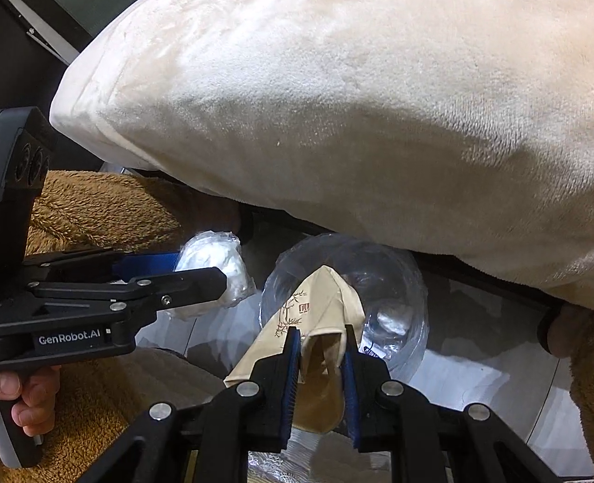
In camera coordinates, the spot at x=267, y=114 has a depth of 15.0 cm.
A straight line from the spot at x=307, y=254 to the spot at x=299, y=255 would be 1.5 cm long.
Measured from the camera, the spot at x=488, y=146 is 9.9 cm away.
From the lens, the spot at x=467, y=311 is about 43.5 cm away.
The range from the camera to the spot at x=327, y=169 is 17.3 cm.
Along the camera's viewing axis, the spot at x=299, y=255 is 44.4 cm out.
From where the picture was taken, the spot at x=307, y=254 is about 45.0 cm away.
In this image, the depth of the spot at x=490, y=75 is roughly 8.5 cm.
